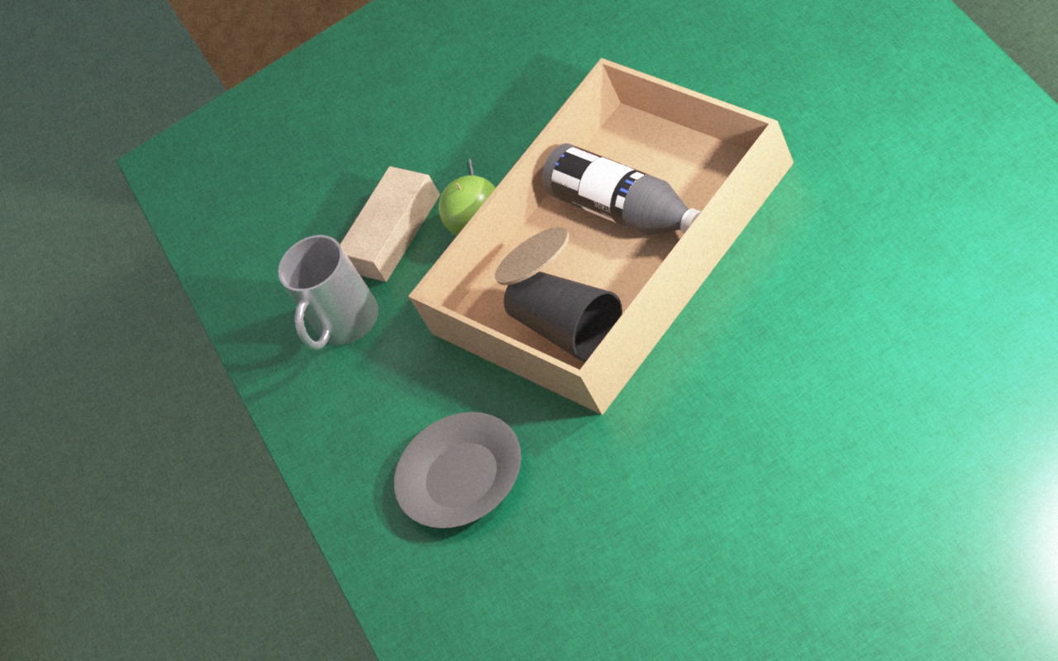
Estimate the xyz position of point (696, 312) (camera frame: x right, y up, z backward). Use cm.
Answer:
(18.6, 2.0, -254.5)

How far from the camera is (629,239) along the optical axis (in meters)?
2.64

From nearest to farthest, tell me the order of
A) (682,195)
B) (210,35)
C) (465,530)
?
1. (465,530)
2. (682,195)
3. (210,35)

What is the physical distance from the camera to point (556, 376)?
249.9cm

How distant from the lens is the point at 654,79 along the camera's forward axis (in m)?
2.67

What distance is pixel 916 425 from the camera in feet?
7.75

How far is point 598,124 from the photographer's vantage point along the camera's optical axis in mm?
2748

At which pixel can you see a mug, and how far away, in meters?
[326,292], 2.620 meters

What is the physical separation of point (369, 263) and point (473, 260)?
0.13 meters

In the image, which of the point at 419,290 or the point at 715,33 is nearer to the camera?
the point at 419,290

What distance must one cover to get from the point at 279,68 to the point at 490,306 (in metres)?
0.56

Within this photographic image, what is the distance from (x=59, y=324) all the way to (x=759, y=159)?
77.60 inches

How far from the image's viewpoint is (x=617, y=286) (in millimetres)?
2601

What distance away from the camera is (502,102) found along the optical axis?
2839mm

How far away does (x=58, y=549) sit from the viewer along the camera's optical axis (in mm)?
3866

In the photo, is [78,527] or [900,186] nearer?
[900,186]

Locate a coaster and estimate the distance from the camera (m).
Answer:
[531,255], 2.573 m

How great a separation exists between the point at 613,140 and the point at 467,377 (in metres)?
0.35

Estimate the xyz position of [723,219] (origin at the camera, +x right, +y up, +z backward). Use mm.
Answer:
(217, 124, -2554)
